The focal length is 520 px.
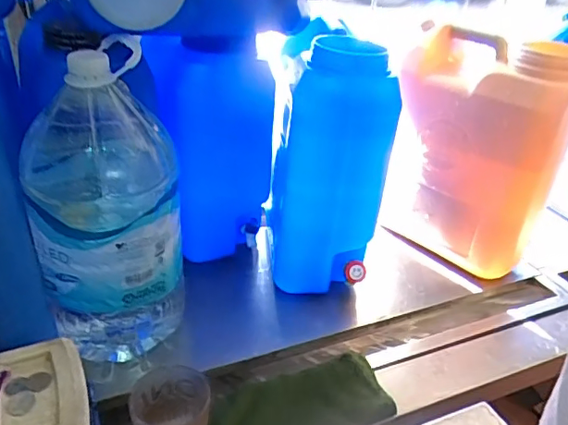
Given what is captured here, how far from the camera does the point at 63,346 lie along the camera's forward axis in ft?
1.987

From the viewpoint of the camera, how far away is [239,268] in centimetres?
100.8

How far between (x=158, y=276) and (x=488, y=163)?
620 mm

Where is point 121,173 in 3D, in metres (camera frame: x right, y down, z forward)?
(-0.215, -0.052, 0.686)

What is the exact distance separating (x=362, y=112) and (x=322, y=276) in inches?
12.10

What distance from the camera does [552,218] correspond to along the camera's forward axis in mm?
1147

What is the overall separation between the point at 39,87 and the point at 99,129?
21.0 centimetres

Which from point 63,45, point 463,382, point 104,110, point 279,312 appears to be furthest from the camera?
point 279,312

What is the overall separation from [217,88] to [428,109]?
38.4cm

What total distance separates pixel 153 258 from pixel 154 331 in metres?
0.202

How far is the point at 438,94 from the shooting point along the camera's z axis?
941 mm

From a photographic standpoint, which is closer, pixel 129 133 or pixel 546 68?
pixel 129 133

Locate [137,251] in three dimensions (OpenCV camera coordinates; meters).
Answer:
(-0.190, 0.051, 0.671)

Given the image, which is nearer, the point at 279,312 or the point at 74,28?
the point at 74,28

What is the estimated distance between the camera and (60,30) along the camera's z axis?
2.397ft

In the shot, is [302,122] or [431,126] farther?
[431,126]

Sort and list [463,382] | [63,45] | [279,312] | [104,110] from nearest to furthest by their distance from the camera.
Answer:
1. [104,110]
2. [63,45]
3. [463,382]
4. [279,312]

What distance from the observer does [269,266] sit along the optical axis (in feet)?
3.375

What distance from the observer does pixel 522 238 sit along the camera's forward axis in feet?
3.267

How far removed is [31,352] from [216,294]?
1.281ft

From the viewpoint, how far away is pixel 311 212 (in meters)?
0.849

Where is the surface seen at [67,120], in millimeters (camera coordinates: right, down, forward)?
(-284, -121, 683)

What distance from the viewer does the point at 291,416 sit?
69.3 centimetres
